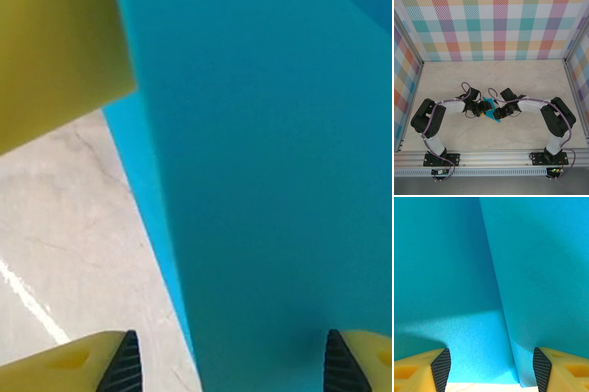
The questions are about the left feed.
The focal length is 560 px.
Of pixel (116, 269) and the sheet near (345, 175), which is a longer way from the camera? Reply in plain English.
Pixel (116, 269) is deeper.
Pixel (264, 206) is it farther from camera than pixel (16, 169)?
No.
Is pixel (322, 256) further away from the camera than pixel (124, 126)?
No.
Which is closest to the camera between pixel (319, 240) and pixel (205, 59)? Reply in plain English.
Pixel (205, 59) is nearer the lens.
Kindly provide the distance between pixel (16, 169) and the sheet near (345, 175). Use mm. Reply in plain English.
Somewhere around 90 mm.
